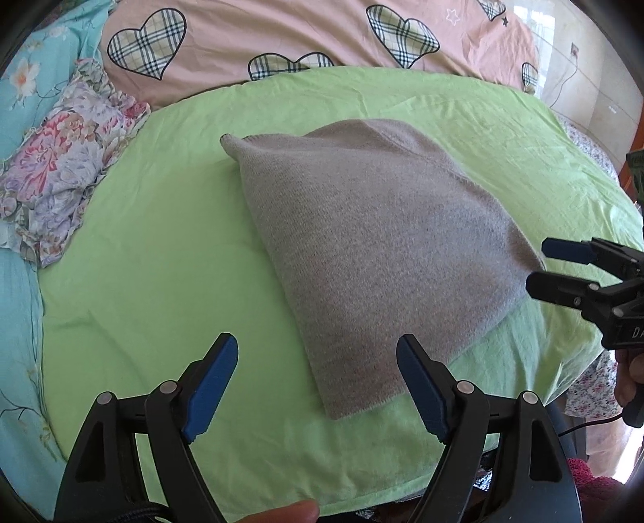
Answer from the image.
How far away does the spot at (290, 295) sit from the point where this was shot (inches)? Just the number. 6.6
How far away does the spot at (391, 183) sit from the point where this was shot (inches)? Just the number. 7.5
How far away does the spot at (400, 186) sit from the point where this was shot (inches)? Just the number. 7.4
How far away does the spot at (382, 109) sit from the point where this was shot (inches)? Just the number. 15.1
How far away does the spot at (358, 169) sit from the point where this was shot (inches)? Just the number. 7.7
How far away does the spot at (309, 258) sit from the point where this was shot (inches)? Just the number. 6.4
